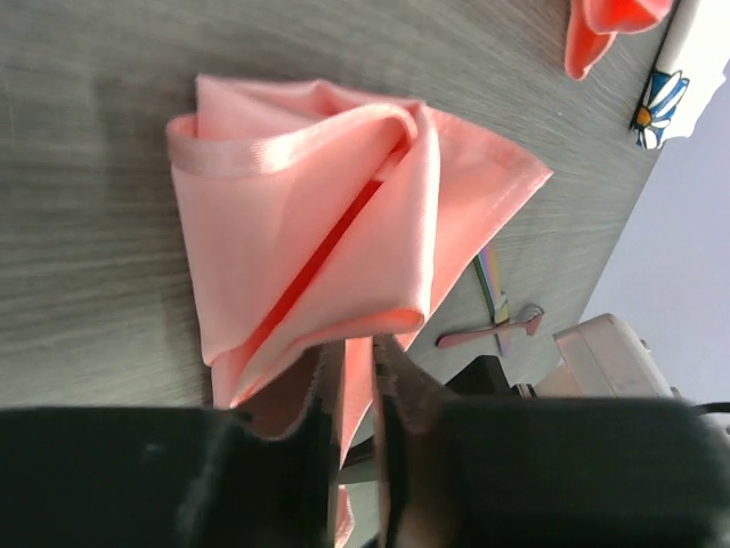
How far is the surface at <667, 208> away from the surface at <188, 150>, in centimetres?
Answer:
71.5
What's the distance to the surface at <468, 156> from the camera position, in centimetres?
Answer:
16.4
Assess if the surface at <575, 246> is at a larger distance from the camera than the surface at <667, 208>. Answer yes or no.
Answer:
no
